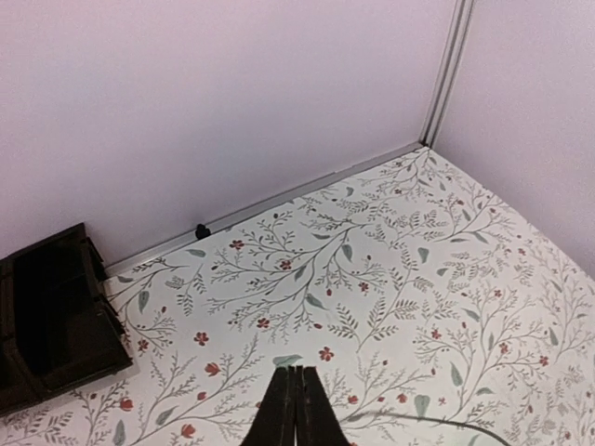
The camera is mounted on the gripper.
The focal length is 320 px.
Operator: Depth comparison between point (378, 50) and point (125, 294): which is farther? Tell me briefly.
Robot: The more distant is point (378, 50).
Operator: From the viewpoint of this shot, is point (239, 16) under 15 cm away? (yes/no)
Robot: no
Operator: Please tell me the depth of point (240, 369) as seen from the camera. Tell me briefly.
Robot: Somewhere near 31.2 cm.
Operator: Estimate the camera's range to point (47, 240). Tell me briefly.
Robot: The camera is 31.5 cm from point (47, 240).
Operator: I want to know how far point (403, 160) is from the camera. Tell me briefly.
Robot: That's 62.4 cm.
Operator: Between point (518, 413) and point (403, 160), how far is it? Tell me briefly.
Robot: I get 50.8 cm.
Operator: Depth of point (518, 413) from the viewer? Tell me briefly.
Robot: Approximately 26.8 cm.
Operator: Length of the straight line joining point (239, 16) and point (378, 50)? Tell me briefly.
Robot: 25.8 cm
